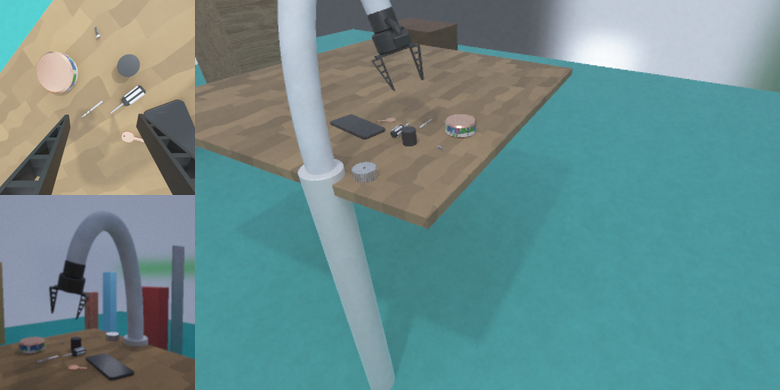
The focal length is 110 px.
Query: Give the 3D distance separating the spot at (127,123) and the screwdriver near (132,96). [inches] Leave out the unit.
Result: 2.7
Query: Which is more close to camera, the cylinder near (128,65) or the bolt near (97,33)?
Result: cylinder
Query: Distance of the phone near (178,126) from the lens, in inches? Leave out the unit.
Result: 8.4
